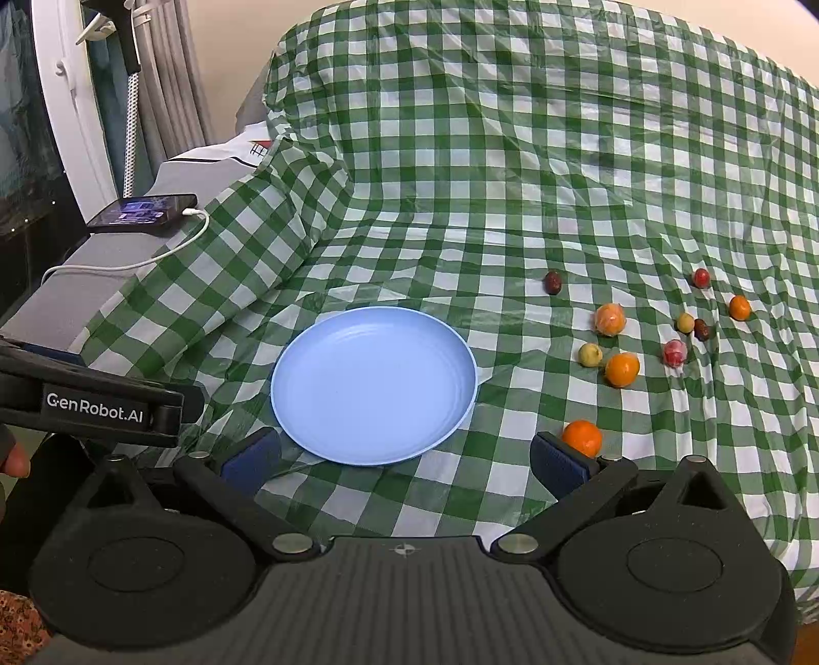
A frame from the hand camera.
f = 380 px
Is the round shallow plastic plate more than 40 cm in width?
no
How far does the camera sit from the round shallow plastic plate?
approximately 37.9 cm
Give me the range from the camera to the phone.
approximately 36.7 cm
How far does the camera sit from the green-and-white checked cloth?
approximately 60.5 cm
